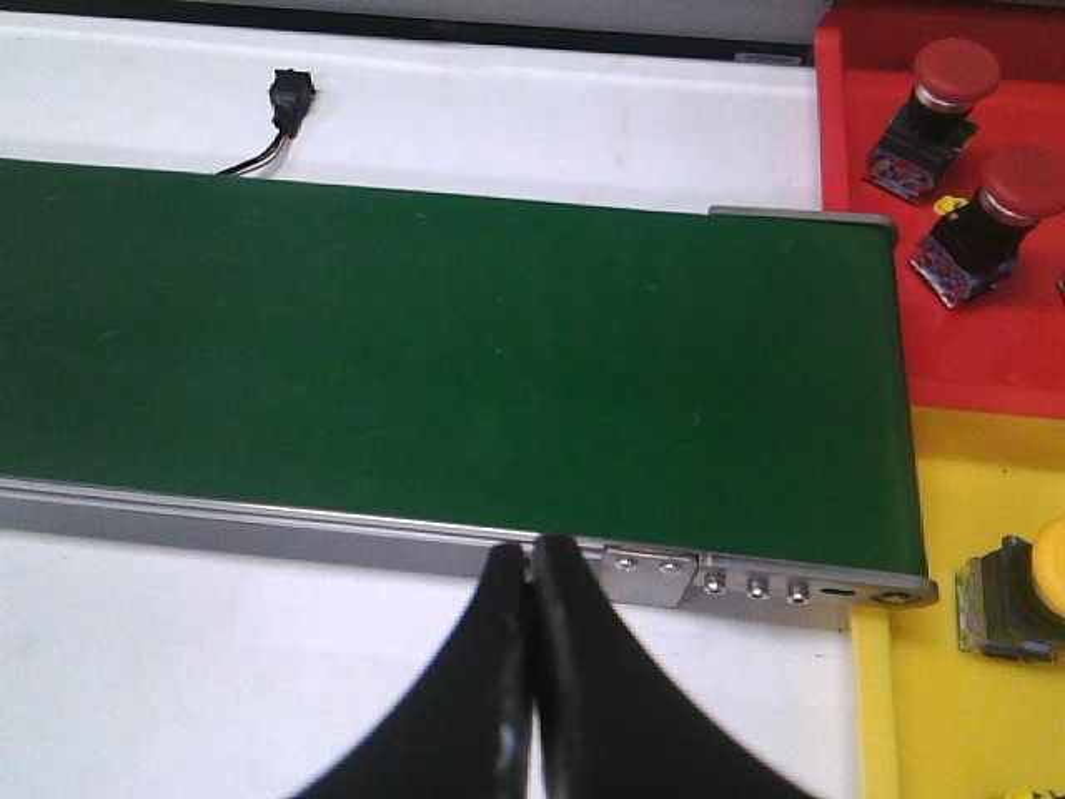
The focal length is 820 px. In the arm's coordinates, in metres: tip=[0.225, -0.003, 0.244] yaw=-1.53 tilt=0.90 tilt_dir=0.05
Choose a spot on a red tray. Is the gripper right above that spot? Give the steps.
Red tray: pixel (989, 353)
Going straight down, the gripper lands at: (560, 753)
Gap right in the image: about 0.209 m
Gap up in the image: about 0.179 m
Image right, in the arm's axes = (cos(yaw), sin(yaw)) = (cos(-1.53), sin(-1.53)) = (0.041, -0.999)
Image up, in the arm's axes = (-sin(yaw), cos(yaw)) = (0.999, 0.041)
Move = gap right * image right + gap up * image up = 0.209 * (0.041, -0.999) + 0.179 * (0.999, 0.041) = (0.187, -0.201) m
New position = tip + move = (0.225, -0.003) + (0.187, -0.201) = (0.412, -0.204) m
Distance to move = sqrt(0.187^2 + (-0.201)^2) = 0.275 m
Lined up (within 0.02 m)? 0.275 >= 0.02, so no
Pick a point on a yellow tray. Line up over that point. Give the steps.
Yellow tray: pixel (959, 724)
Going straight down, the gripper lands at: (560, 753)
Gap right in the image: about 0.154 m
Gap up in the image: about 0.016 m
Image right, in the arm's axes = (cos(yaw), sin(yaw)) = (cos(-1.53), sin(-1.53)) = (0.041, -0.999)
Image up, in the arm's axes = (-sin(yaw), cos(yaw)) = (0.999, 0.041)
Move = gap right * image right + gap up * image up = 0.154 * (0.041, -0.999) + 0.016 * (0.999, 0.041) = (0.022, -0.153) m
New position = tip + move = (0.225, -0.003) + (0.022, -0.153) = (0.247, -0.156) m
Distance to move = sqrt(0.022^2 + (-0.153)^2) = 0.155 m
Lined up to begin with (within 0.02 m)? 0.155 >= 0.02, so no
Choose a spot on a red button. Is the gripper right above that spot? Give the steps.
Red button: pixel (959, 70)
Going straight down, the gripper lands at: (560, 753)
Gap right in the image: about 0.192 m
Gap up in the image: about 0.280 m
Image right, in the arm's axes = (cos(yaw), sin(yaw)) = (cos(-1.53), sin(-1.53)) = (0.041, -0.999)
Image up, in the arm's axes = (-sin(yaw), cos(yaw)) = (0.999, 0.041)
Move = gap right * image right + gap up * image up = 0.192 * (0.041, -0.999) + 0.280 * (0.999, 0.041) = (0.288, -0.180) m
New position = tip + move = (0.225, -0.003) + (0.288, -0.180) = (0.513, -0.183) m
Distance to move = sqrt(0.288^2 + (-0.180)^2) = 0.340 m
Lined up (within 0.02 m)? 0.340 >= 0.02, so no
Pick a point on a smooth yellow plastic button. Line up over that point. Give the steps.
Smooth yellow plastic button: pixel (1049, 550)
Going straight down, the gripper lands at: (560, 753)
Gap right in the image: about 0.165 m
Gap up in the image: about 0.058 m
Image right, in the arm's axes = (cos(yaw), sin(yaw)) = (cos(-1.53), sin(-1.53)) = (0.041, -0.999)
Image up, in the arm's axes = (-sin(yaw), cos(yaw)) = (0.999, 0.041)
Move = gap right * image right + gap up * image up = 0.165 * (0.041, -0.999) + 0.058 * (0.999, 0.041) = (0.065, -0.162) m
New position = tip + move = (0.225, -0.003) + (0.065, -0.162) = (0.290, -0.165) m
Distance to move = sqrt(0.065^2 + (-0.162)^2) = 0.175 m
Lined up to begin with (within 0.02 m)? 0.175 >= 0.02, so no
